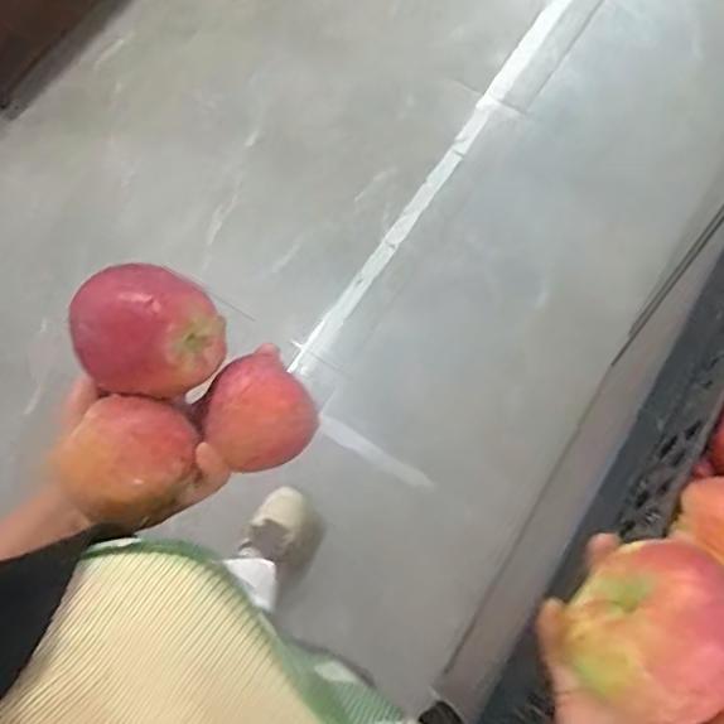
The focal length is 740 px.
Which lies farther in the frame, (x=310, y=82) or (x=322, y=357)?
(x=310, y=82)

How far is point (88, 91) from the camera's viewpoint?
181.1cm

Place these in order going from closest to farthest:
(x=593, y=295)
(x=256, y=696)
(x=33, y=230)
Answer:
1. (x=256, y=696)
2. (x=593, y=295)
3. (x=33, y=230)

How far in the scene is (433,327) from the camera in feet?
5.288

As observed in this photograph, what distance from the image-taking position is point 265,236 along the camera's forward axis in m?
1.646

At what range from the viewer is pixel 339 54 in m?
1.815

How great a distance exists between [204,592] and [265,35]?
1.746 m

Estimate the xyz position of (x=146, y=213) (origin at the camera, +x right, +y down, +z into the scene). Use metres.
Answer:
(-0.490, -0.337, 1.685)

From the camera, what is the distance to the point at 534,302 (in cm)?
157.0

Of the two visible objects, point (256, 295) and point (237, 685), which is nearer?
point (237, 685)

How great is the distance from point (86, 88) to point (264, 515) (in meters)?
1.165

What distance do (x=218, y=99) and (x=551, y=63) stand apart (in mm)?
806

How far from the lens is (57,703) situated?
272 mm

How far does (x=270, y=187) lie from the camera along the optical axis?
1702 millimetres

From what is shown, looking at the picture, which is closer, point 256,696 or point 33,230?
point 256,696

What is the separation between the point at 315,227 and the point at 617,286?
2.156 ft

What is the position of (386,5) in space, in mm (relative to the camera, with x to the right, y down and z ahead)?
(62, -893, 1854)

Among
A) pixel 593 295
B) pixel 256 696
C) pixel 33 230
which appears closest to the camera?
pixel 256 696

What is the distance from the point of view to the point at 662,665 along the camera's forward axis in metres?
0.316

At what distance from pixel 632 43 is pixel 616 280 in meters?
0.645

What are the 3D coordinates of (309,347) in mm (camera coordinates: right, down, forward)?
(-112, -31, 1589)

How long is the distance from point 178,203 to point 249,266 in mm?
246

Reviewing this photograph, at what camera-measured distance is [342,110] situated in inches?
69.38
